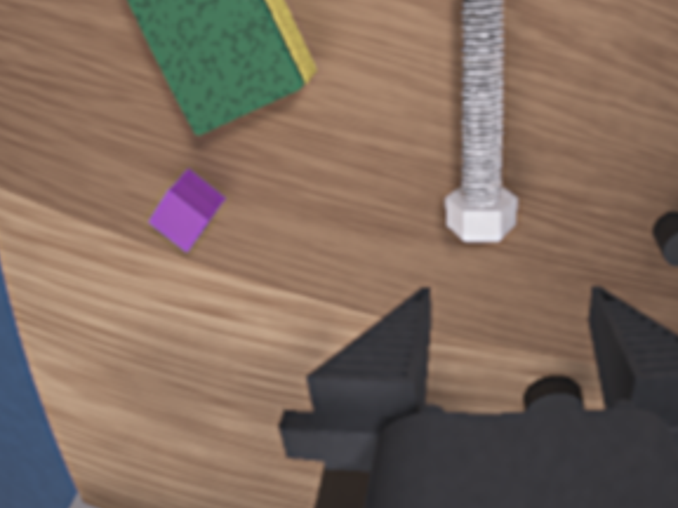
Prompt: Which is the far one, the block at <187, 210> or the point at <201, 349>? Use a full sentence.
Response: Of the block at <187, 210> and the point at <201, 349>, the more remote from the camera is the point at <201, 349>.

Prompt: Which is the far one, the bolt at <481, 191> or the point at <293, 372>? Use a full sentence.
Response: Of the bolt at <481, 191> and the point at <293, 372>, the more remote from the camera is the point at <293, 372>.

Prompt: Which is the far one, the sponge at <213, 12> or the point at <229, 311>? Use a full sentence.
Response: Of the sponge at <213, 12> and the point at <229, 311>, the more remote from the camera is the point at <229, 311>.

Prompt: Which is the far one, the point at <427, 34> or the point at <88, 132>? Use a full sentence.
Response: Of the point at <427, 34> and the point at <88, 132>, the more remote from the camera is the point at <88, 132>.

